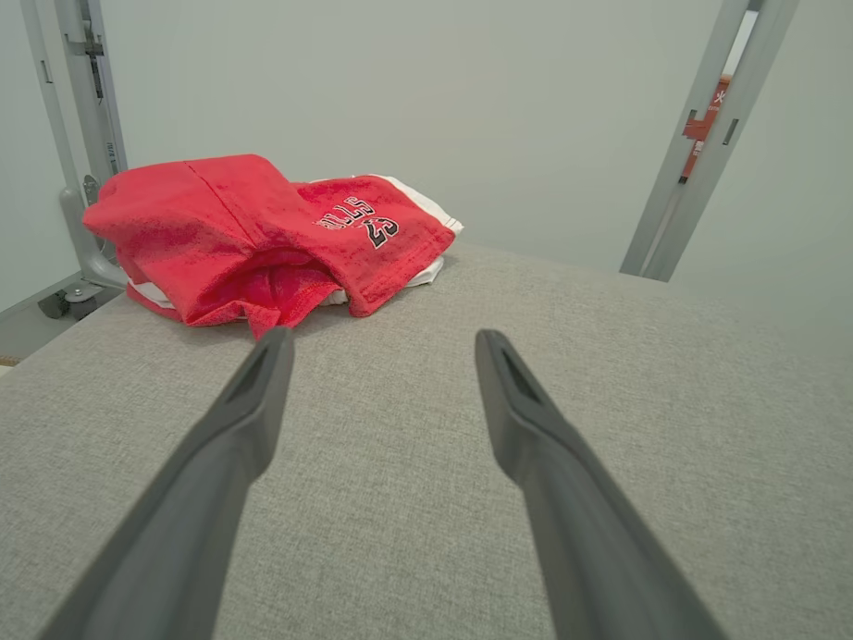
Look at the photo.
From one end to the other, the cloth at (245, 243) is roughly 0.269 metres.
